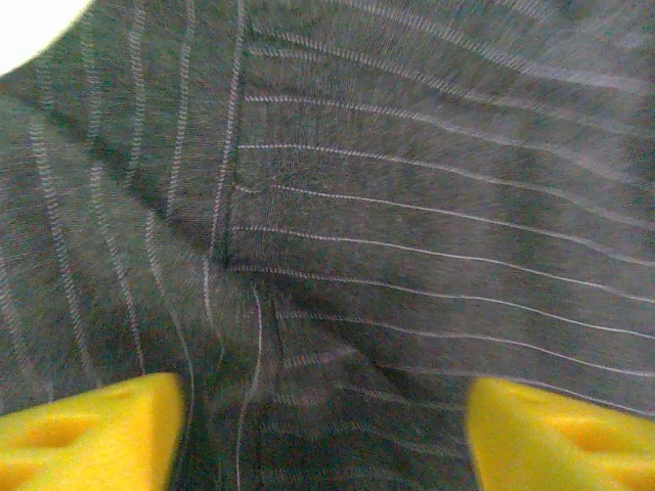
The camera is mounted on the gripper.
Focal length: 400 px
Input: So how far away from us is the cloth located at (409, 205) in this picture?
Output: around 11.7 centimeters
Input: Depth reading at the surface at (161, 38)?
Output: around 10.4 centimeters
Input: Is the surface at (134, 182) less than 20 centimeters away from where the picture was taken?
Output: yes
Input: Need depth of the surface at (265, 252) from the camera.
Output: around 11.3 centimeters
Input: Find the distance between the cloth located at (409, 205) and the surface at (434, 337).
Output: around 4.1 centimeters
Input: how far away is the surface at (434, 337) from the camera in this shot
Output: around 12.2 centimeters
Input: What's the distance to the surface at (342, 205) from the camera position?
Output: around 11.4 centimeters
